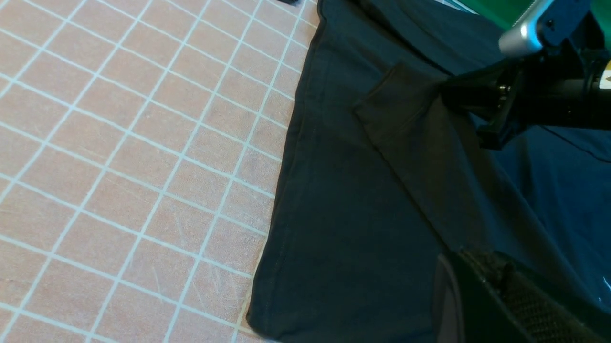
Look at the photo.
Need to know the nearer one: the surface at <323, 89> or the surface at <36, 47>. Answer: surface at <36, 47>
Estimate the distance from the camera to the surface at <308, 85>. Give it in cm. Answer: 47.4
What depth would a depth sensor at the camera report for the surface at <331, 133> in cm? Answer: 45.7
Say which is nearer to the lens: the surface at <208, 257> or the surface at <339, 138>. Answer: surface at <208, 257>
